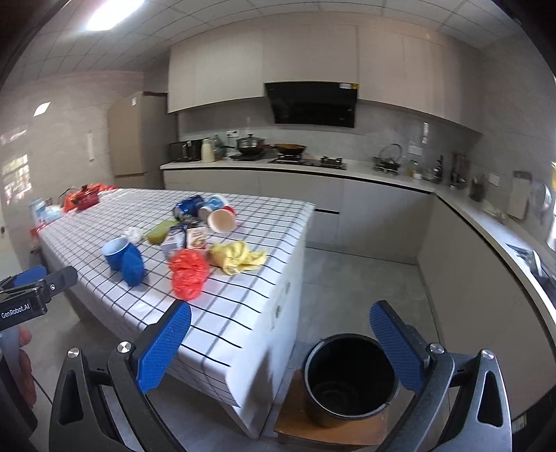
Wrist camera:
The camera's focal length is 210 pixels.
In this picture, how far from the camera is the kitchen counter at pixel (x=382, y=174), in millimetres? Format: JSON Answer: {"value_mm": 1732}
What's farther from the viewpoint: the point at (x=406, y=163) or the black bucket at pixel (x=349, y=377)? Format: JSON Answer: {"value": "point at (x=406, y=163)"}
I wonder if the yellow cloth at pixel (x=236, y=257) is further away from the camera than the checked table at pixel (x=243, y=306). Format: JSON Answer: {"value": true}
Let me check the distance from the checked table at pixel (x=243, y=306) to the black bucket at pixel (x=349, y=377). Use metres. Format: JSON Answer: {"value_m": 0.472}
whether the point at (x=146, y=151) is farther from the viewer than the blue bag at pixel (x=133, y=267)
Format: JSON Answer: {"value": true}
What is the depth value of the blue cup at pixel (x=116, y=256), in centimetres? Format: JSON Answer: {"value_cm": 37.6}
